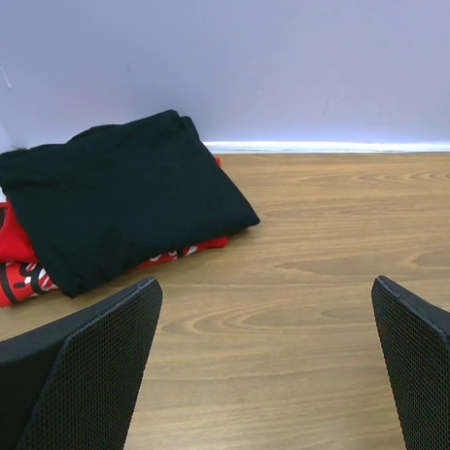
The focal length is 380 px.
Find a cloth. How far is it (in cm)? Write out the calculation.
Location: (121, 194)
Opposite edges: (25, 230), (212, 156)
Size in the image = √((212 - 25)² + (230 - 156)²) = 201 px
Actual size ≈ 25.3 cm
Distance = focal length · actual size / size in the image = 380 · 25.3 / 201 = 47.8 cm
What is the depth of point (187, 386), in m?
0.395
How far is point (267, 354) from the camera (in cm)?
42.4
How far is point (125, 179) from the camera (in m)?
0.496
